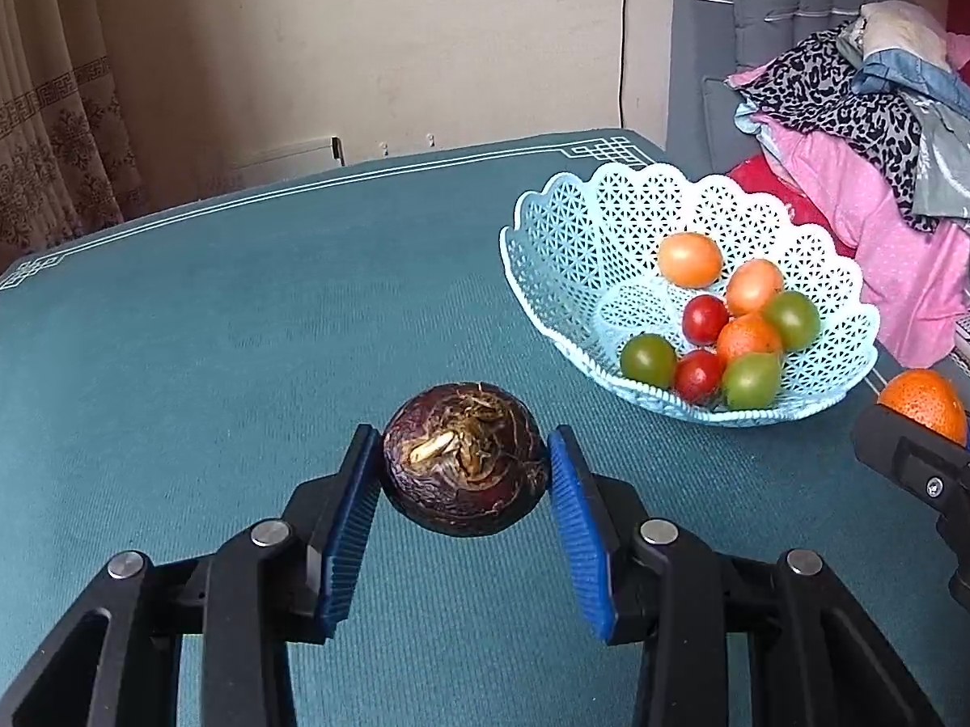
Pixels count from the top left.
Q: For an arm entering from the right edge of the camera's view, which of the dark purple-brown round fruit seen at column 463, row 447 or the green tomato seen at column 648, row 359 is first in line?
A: the green tomato
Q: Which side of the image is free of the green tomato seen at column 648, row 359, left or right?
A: left
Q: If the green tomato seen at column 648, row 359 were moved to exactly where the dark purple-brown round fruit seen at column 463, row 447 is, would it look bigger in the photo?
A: yes
